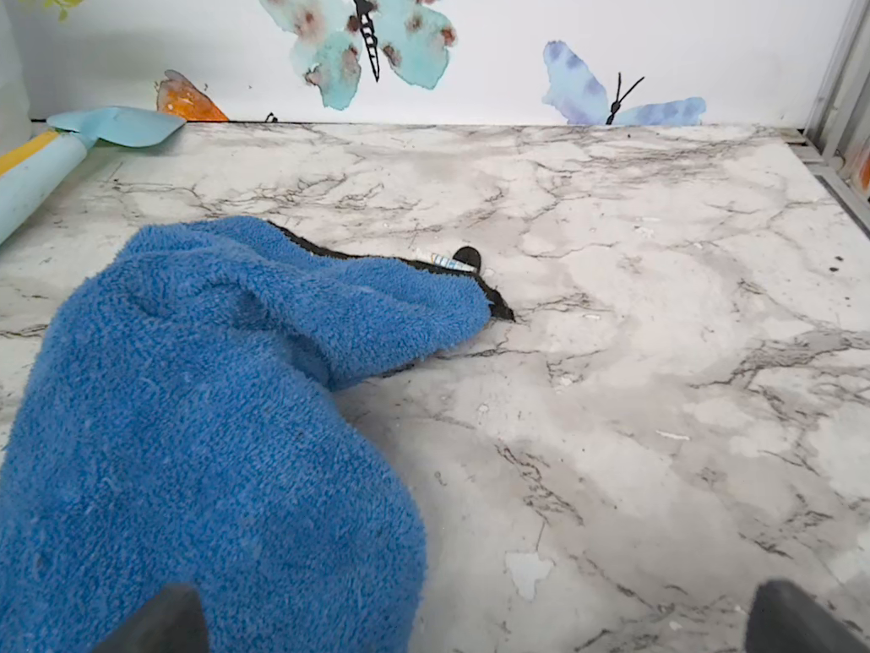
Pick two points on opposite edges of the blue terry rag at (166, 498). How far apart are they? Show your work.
Real size ≈ 12.6 cm
Endpoints: (5, 459), (424, 562)
Size in pixels = √((424 − 5)² + (562 − 459)²) = 431 px
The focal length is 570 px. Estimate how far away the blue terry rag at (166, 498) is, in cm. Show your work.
Depth = focal length × real size / size in pixels = 570 × 12.6 / 431 = 16.7 cm
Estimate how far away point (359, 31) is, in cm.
42.9
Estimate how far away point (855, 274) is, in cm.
30.3
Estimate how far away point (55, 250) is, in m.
0.307
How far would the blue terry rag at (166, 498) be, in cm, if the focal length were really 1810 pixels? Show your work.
Depth = focal length × real size / size in pixels = 1810 × 12.6 / 431 = 52.9 cm
